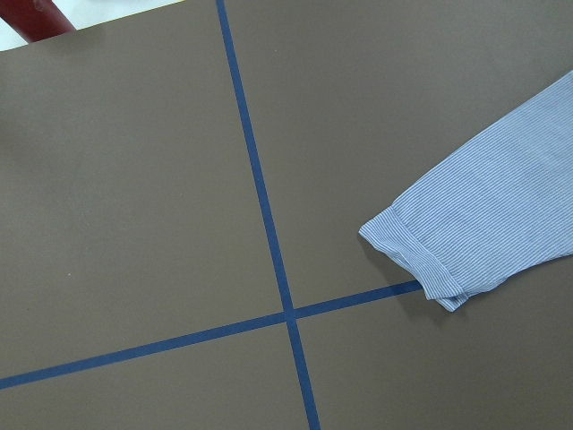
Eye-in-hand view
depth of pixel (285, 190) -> 17.4 in.
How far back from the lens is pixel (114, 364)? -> Its depth is about 16.3 in.
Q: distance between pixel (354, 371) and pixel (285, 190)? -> ~7.5 in
